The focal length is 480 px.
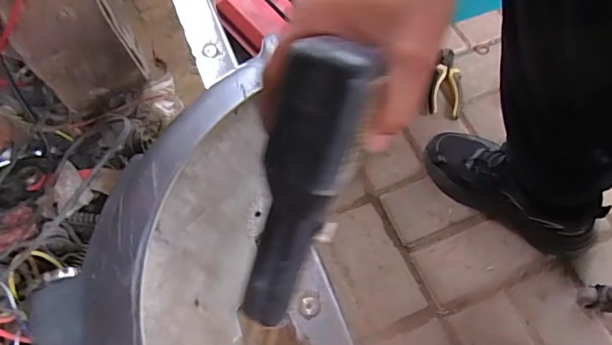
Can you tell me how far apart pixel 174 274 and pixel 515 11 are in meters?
0.44

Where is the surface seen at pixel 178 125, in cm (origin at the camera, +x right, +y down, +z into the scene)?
(-9.8, -3.6, 36.8)

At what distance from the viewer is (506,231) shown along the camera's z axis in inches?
29.04

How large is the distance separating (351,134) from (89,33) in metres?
0.30

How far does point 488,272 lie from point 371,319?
0.609 ft

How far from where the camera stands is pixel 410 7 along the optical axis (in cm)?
23.5

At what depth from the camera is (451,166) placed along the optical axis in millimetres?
736

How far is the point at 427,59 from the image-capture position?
9.40 inches

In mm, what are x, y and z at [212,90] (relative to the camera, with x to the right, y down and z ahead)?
(-74, -65, 382)

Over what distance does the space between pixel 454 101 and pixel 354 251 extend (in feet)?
1.02

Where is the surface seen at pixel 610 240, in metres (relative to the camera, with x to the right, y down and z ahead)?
(0.454, 0.102, 0.715)

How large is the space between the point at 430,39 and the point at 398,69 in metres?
0.02

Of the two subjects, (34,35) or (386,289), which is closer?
(34,35)

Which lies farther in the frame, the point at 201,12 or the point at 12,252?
the point at 201,12

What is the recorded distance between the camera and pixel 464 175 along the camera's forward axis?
2.371ft

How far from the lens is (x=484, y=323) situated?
2.231 feet

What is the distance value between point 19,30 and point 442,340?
61.7 cm

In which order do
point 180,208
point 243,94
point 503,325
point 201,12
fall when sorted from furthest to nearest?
point 503,325, point 201,12, point 180,208, point 243,94

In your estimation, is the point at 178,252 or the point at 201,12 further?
the point at 201,12

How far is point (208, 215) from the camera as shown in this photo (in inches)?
17.37

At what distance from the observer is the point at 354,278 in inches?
28.54

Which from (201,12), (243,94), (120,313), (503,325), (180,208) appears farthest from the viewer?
(503,325)

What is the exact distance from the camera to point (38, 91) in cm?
47.7
